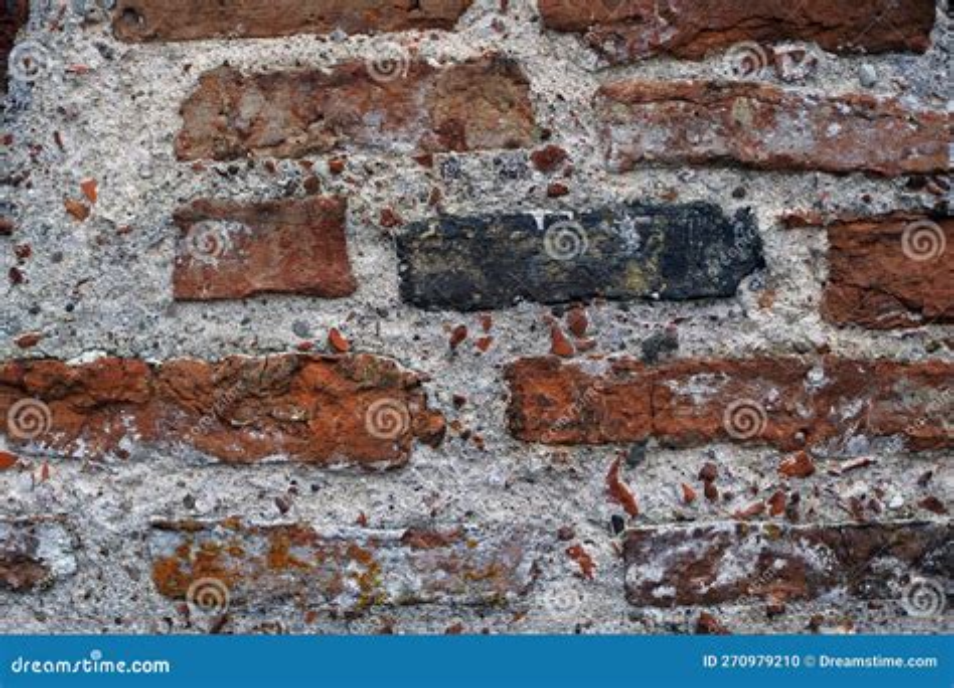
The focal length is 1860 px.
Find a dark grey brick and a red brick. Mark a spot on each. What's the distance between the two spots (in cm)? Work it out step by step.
Dark grey brick: pixel (576, 256), depth ≈ 118.0 cm
Red brick: pixel (339, 564), depth ≈ 117.0 cm
Offset in the image plane ≈ 24.5 cm
Depth offset = 118.0 - 117.0 = 1.0 cm
Distance = sqrt(offset in the image plane^2 + depth offset^2) = sqrt(24.5^2 + 1.0^2) = 24.5 cm
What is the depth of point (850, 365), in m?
1.18
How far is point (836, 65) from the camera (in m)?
1.20
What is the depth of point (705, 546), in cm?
116.8
